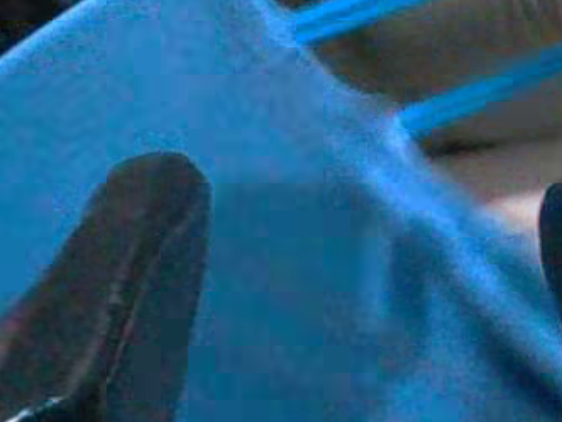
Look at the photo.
From where the camera sits, does the point at [17, 55] lie nearer than the point at [63, 302]?
[A] Yes [B] No
[B]
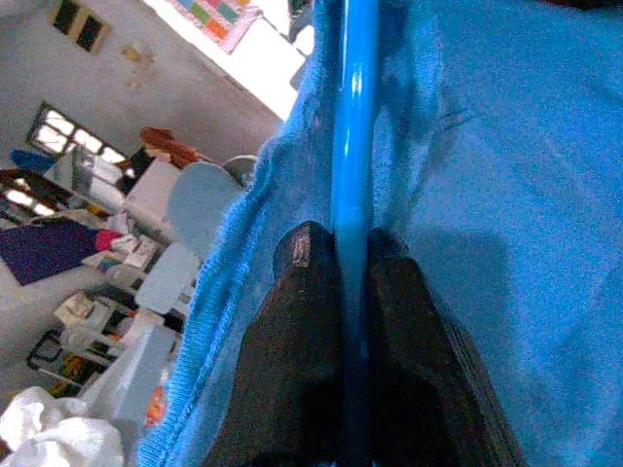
From where the camera sits, does the point at [455, 324] lie nearer than the point at [331, 227]?
[A] No [B] Yes
[B]
